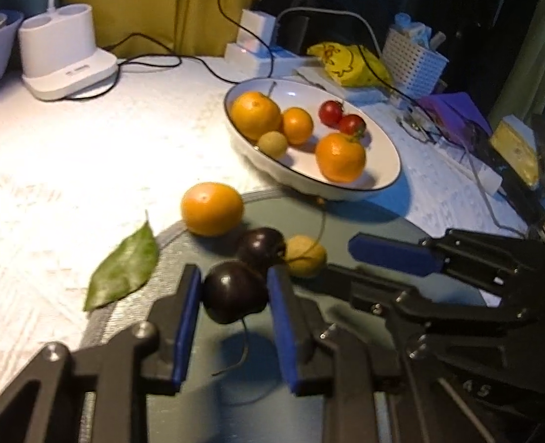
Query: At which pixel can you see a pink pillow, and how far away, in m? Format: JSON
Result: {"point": null, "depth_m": null}
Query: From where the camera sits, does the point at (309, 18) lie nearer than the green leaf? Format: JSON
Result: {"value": false}
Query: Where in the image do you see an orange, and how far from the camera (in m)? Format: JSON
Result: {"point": [211, 209], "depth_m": 0.160}
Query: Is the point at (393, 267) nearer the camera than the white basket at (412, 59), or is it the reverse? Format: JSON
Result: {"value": "point at (393, 267)"}
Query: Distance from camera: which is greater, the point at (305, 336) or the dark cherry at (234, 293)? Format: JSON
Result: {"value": "dark cherry at (234, 293)"}
